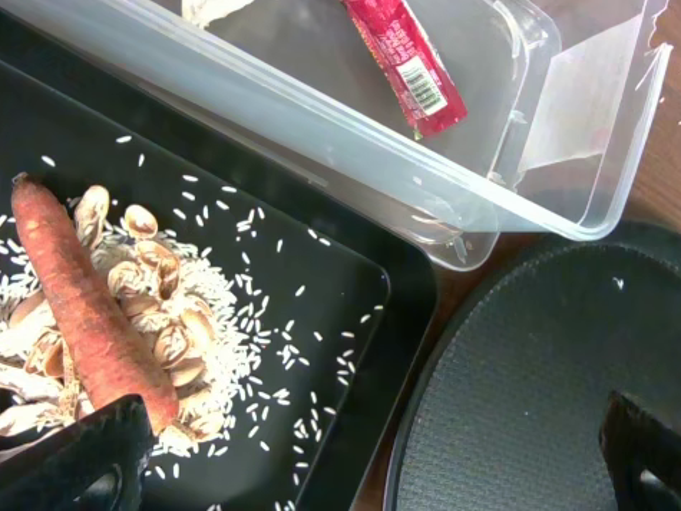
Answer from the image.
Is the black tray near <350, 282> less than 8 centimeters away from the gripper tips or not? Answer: no
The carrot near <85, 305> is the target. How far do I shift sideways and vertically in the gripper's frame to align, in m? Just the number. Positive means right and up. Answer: -0.123, -0.032
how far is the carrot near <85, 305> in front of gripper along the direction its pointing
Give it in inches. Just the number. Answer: 3.7
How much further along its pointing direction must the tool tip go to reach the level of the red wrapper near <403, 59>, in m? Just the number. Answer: 0.218
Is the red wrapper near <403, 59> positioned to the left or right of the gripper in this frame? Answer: right
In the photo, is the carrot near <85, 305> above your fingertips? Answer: yes
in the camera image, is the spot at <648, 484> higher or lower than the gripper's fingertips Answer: lower
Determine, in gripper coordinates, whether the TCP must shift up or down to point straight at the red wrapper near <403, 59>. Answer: up
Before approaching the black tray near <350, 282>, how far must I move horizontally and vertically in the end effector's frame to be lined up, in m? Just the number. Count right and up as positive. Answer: -0.016, -0.059
